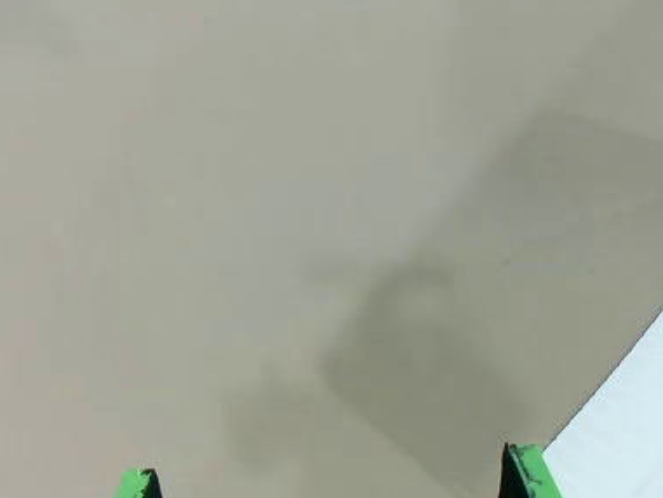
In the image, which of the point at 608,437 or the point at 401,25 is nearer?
the point at 608,437

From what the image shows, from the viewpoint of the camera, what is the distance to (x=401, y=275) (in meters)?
0.365

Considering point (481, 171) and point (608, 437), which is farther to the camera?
point (481, 171)

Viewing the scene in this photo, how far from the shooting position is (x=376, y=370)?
36.6 cm

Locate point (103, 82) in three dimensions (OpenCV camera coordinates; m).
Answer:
(-0.134, -0.100, 0.348)

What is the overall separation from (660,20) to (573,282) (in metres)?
0.195

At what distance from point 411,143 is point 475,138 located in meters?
0.040

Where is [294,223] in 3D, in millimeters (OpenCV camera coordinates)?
(-21, -15, 360)

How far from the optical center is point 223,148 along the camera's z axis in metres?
0.355

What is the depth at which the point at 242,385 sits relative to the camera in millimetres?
360

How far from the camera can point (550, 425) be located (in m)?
0.376

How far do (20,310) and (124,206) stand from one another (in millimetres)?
92

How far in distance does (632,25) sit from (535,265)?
0.179 metres

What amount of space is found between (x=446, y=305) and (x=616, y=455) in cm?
13.2

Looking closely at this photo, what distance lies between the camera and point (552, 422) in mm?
376

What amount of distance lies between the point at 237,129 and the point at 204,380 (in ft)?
0.481

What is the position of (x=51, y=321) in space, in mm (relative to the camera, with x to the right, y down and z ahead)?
(-168, 41, 350)

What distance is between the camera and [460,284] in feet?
1.207

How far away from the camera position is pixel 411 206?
36.5cm

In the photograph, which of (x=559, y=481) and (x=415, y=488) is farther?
(x=415, y=488)

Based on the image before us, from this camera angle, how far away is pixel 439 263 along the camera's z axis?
36.7cm
